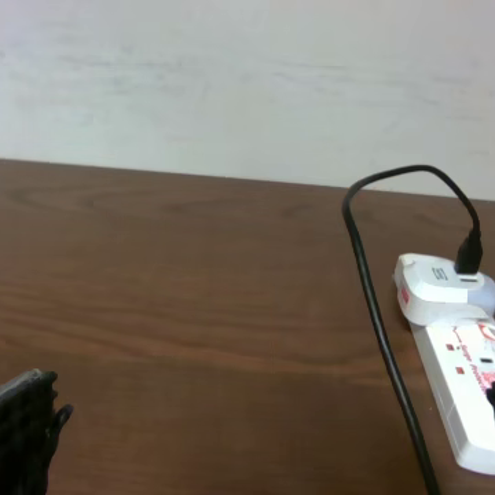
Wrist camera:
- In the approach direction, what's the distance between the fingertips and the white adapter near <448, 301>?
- Around 21.2 cm
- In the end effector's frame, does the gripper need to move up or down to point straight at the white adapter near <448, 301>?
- Down
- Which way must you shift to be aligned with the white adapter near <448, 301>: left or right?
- Right
